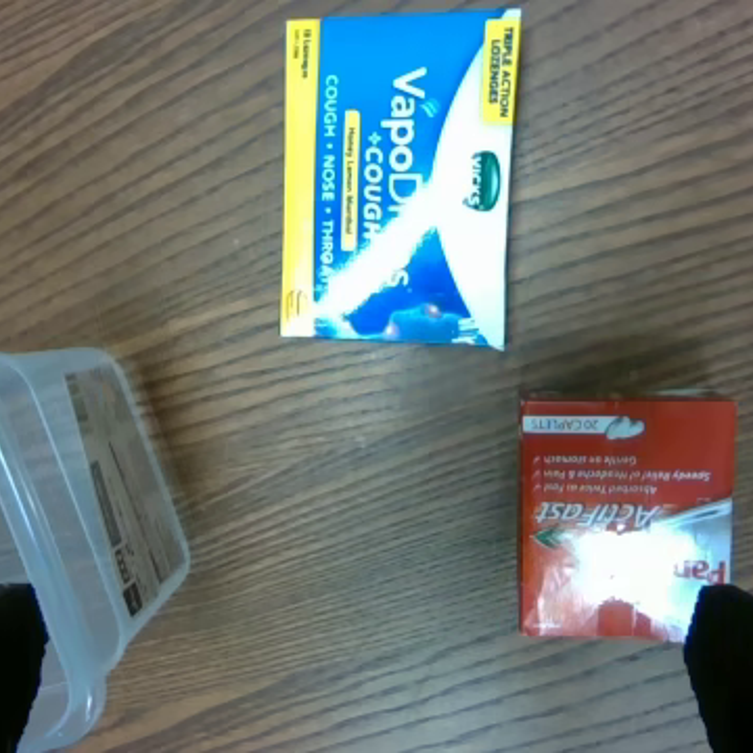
I'm wondering whether the red box is less wide than 2.9 centimeters. -> no
